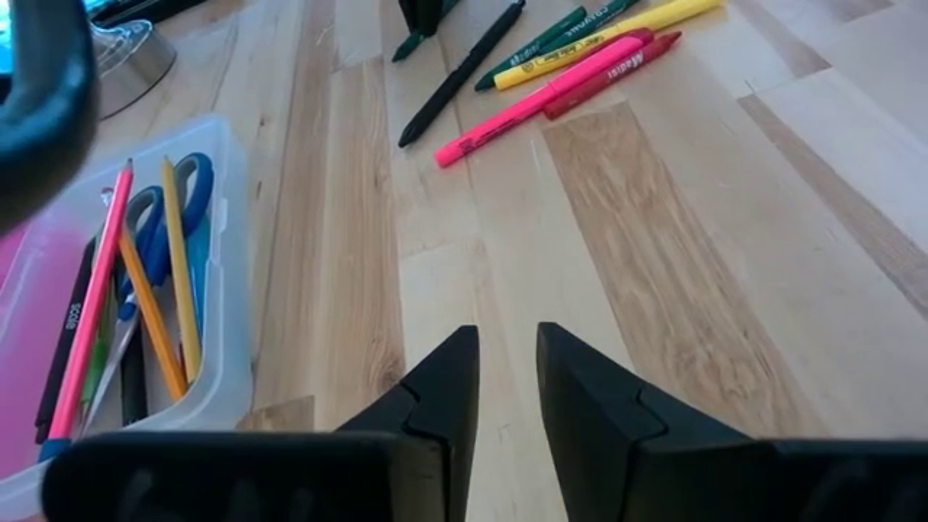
Operator: Gripper needs to go left or right to reach the yellow marker at (569, 52)?
Robot: Right
Operator: Hey, is the hand aimed at the black pen at (450, 87) to within about 0.026 metres?
Robot: No
Operator: wrist view, fingers at the red pencil at (585, 92), up or down?
Robot: Up
Operator: What's the horizontal offset of the pink pen at (65, 408) from the tool tip in this view, in meters?
Robot: 0.197 metres to the left
Operator: Where does the pink marker at (635, 38) sit, left or right, with respect to the gripper?
Robot: Right
Operator: In the approach direction, what's the distance between the fingertips and the yellow marker at (569, 52), in meters?
Robot: ~0.201 metres
Operator: My hand camera: how far up or down to the pink marker at (635, 38) from my aim, in meters?
Robot: 0.085 metres up
Operator: Along the gripper's pointing direction, would the pink pen at (65, 408) lie beyond a 0.2 metres advance?
Robot: No
